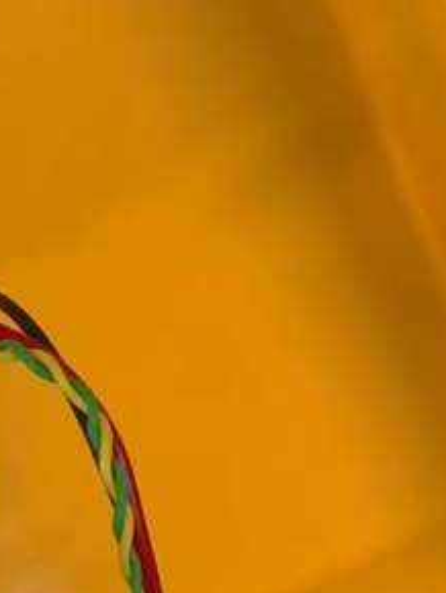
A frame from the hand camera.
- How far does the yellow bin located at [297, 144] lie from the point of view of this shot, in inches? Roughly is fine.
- 9 inches
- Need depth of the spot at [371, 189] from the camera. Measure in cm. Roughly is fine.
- 23 centimetres
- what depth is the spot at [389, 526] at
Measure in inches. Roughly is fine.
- 11 inches
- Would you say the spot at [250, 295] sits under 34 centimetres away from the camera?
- yes
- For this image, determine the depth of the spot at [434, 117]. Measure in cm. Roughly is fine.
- 21 centimetres
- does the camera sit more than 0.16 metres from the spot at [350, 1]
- yes
